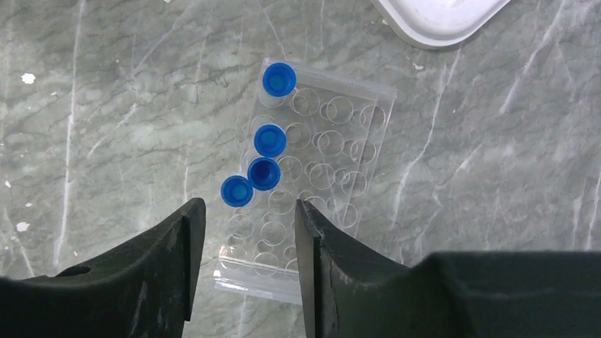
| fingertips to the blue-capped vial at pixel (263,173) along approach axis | 0.007 metres |
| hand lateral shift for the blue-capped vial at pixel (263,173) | Right by 0.006 metres |
